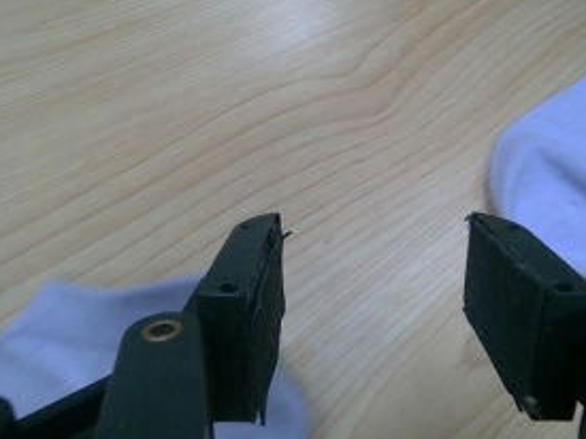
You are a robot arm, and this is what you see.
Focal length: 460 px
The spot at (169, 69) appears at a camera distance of 20.7 cm.
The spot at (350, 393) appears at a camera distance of 13.5 cm.
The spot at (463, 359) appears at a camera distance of 13.8 cm.
